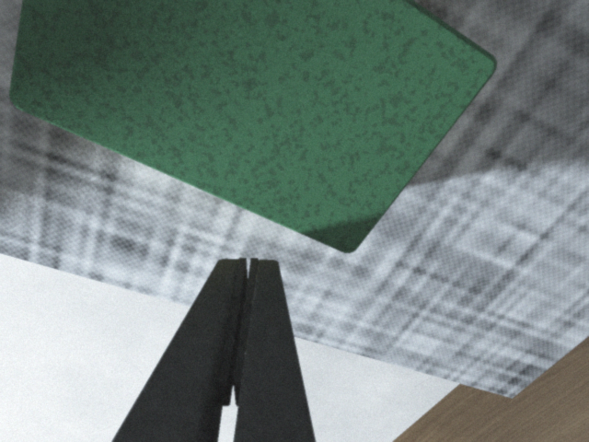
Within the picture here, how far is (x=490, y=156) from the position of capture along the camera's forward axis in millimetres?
125

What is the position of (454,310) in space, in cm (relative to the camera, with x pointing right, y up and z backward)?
(6.8, -3.8, -16.3)

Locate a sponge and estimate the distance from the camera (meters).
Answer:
(257, 97), 0.083 meters

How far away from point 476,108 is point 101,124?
10.4 cm

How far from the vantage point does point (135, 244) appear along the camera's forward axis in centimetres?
14.2

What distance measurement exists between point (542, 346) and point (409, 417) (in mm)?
77

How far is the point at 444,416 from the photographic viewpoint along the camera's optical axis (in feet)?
5.531

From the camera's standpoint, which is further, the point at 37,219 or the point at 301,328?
the point at 301,328

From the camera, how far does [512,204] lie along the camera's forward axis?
135 millimetres

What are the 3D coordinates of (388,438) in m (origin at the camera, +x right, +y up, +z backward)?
(0.054, -0.124, -0.218)

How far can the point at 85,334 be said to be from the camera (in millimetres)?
168

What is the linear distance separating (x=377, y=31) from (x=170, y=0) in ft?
0.133

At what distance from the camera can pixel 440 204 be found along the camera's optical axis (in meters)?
0.135

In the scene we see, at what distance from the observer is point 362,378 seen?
0.616 feet

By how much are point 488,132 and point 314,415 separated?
0.164 m

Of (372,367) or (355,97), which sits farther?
(372,367)

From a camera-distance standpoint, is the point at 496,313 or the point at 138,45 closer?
the point at 138,45

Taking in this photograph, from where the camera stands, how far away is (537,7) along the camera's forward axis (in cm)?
10.2
